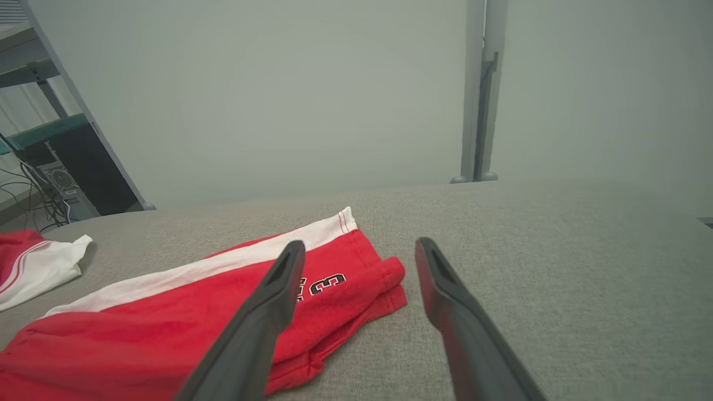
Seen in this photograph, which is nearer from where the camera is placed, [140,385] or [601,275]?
[140,385]

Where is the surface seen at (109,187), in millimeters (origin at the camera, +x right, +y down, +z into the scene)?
(-1271, -186, 1382)

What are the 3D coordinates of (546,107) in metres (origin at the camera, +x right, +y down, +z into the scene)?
(0.394, -0.242, 0.556)

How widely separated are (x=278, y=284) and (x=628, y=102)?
0.77 metres

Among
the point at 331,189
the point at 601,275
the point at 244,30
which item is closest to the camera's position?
the point at 601,275

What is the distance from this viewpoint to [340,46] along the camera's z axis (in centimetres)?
54.5

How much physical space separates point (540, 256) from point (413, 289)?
11.8 cm

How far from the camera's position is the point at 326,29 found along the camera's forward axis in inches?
20.88

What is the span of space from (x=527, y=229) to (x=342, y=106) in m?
0.48

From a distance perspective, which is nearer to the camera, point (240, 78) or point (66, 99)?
point (240, 78)

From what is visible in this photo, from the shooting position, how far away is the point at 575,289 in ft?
0.67

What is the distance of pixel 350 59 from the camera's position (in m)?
0.56

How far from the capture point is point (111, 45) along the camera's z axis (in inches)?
23.29

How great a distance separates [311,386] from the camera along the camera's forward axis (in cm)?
17.3

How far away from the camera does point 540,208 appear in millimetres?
301

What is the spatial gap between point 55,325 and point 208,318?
4.19 inches

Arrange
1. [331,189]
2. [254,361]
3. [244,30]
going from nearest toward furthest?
[254,361], [244,30], [331,189]

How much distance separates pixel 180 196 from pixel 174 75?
1.129ft

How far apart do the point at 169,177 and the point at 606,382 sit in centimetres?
95.4

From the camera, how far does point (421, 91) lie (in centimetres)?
57.1

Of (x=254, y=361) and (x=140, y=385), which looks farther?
(x=140, y=385)

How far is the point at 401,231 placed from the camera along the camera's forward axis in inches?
11.64

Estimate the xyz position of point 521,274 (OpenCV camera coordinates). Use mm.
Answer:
(136, 42, 224)
